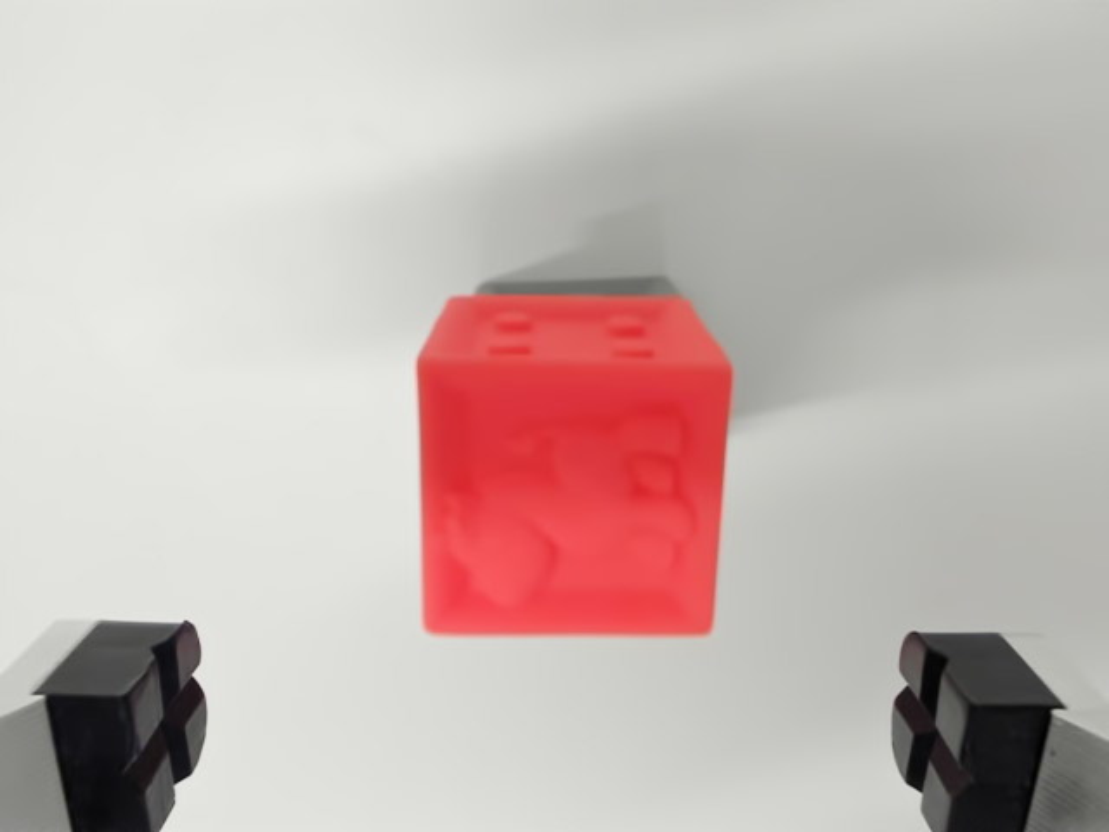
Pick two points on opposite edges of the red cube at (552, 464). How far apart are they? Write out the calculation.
True size ≈ 5.2 cm
Edges: (423, 464), (723, 464)
Size in pixels = 723 − 423 = 300 px
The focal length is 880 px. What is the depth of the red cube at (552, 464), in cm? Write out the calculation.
Depth = focal length × true size / size in pixels = 880 × 5.2 / 300 = 15.3 cm
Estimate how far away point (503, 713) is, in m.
0.29
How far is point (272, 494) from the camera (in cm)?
26.9
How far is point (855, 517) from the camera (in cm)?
26.9
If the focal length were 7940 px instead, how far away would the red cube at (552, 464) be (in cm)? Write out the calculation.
Depth = focal length × true size / size in pixels = 7940 × 5.2 / 300 = 137.6 cm
